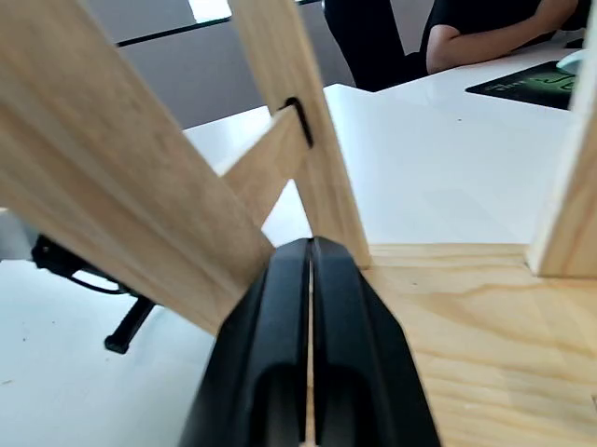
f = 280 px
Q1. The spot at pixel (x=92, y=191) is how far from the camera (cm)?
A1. Estimated at 7.1 centimeters.

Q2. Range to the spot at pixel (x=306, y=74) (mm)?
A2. That's 153 millimeters.

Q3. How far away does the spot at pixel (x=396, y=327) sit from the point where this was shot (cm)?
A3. I'd say 6.5 centimeters.

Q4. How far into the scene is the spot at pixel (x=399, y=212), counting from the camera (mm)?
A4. Roughly 294 millimeters from the viewpoint.

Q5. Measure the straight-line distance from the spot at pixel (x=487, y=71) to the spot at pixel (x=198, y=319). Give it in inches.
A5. It's about 32.4 inches.

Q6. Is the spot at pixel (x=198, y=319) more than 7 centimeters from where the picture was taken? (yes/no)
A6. yes

